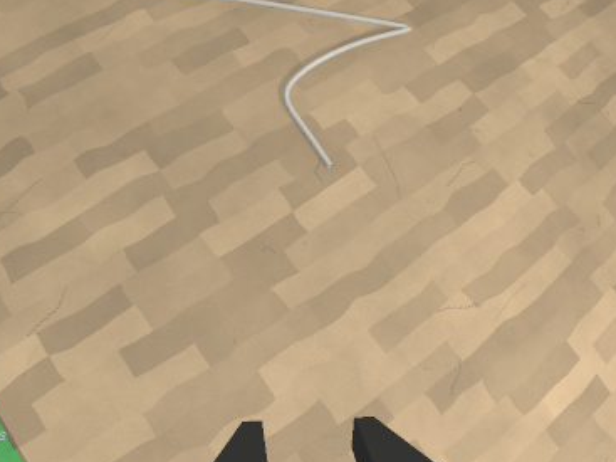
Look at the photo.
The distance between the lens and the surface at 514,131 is 35.6 cm.
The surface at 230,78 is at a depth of 33.4 cm.
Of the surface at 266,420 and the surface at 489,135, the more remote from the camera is the surface at 489,135.
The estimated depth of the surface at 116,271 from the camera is 28.4 cm.
